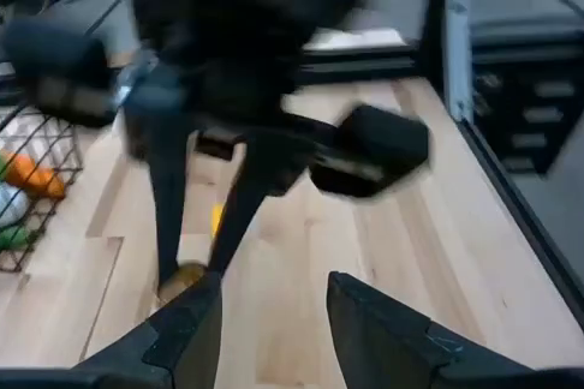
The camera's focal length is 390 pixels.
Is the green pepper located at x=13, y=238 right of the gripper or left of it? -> Left, judging by the image.
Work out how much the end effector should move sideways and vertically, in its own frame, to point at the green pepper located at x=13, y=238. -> Shift 234 millimetres left and 92 millimetres down.
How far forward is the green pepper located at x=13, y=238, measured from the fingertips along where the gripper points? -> Around 254 millimetres forward.
